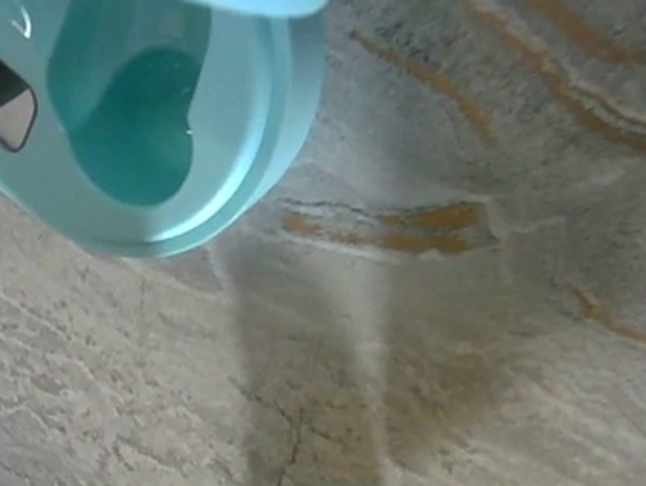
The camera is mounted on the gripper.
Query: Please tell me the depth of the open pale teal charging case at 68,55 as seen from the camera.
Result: Looks like 7 cm.
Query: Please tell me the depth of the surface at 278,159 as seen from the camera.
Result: Looks like 7 cm.
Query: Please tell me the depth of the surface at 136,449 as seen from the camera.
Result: Looks like 11 cm.
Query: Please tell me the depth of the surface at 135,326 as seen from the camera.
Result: Looks like 10 cm.
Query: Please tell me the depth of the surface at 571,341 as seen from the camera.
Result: Looks like 8 cm.
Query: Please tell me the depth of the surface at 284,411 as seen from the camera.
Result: Looks like 10 cm.
